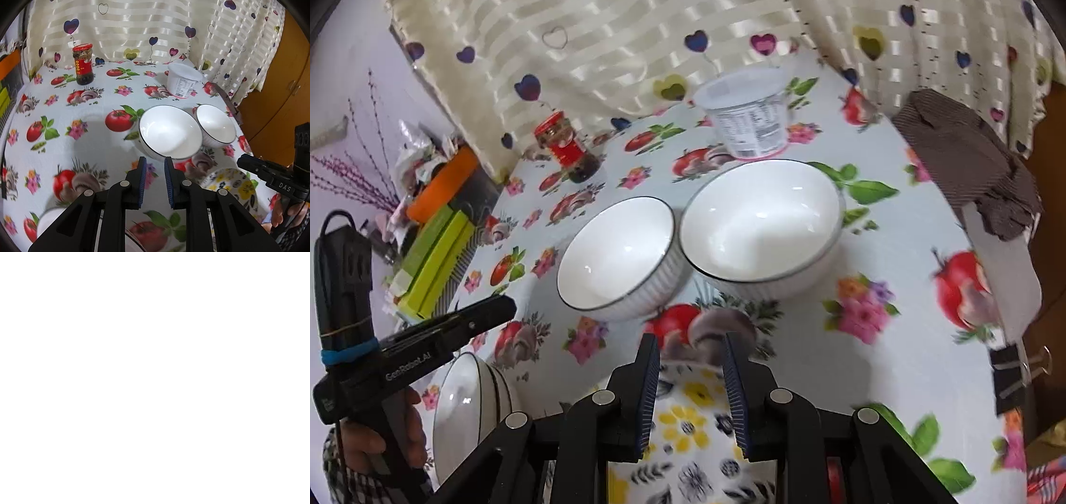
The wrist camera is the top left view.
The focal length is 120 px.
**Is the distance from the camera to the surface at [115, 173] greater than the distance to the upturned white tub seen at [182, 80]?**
No.

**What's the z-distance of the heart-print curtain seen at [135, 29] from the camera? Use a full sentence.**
The heart-print curtain seen at [135, 29] sits 34.9 cm from the camera.

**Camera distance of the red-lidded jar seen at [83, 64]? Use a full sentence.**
The red-lidded jar seen at [83, 64] lies at roughly 27.4 cm from the camera.

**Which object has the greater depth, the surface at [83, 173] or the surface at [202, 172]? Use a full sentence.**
Measured from the camera, the farther of the surface at [83, 173] and the surface at [202, 172] is the surface at [202, 172].

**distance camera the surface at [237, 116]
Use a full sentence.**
From the lens, the surface at [237, 116] is about 61.5 cm away.

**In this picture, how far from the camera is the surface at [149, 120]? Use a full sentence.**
The z-distance from the camera to the surface at [149, 120] is 22.6 cm.

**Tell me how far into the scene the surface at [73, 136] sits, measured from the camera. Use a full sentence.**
The surface at [73, 136] appears at a camera distance of 21.9 cm.

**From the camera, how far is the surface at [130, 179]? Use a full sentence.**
The surface at [130, 179] lies at roughly 8.7 cm from the camera.

